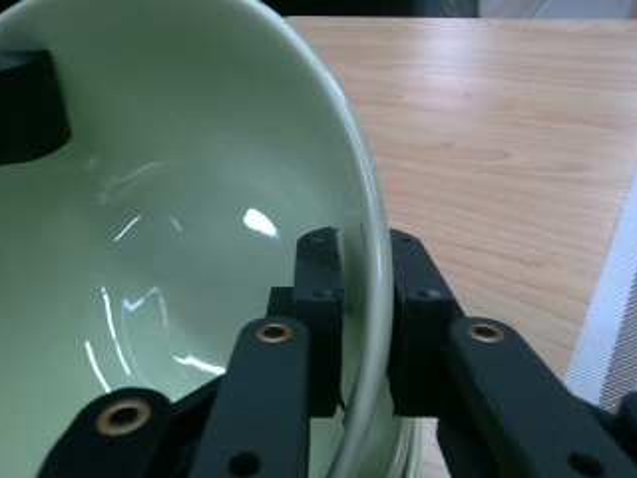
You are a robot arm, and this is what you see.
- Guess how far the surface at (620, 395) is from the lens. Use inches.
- I'd estimate 7.1 inches.
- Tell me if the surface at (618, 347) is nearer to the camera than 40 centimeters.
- Yes
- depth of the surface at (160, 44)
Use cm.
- Its depth is about 9.8 centimeters.
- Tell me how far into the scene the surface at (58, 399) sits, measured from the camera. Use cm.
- I'd estimate 14.0 centimeters.
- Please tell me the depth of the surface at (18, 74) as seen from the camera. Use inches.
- Its depth is about 3.1 inches.
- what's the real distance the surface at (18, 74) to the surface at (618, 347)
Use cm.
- About 23.7 centimeters apart.
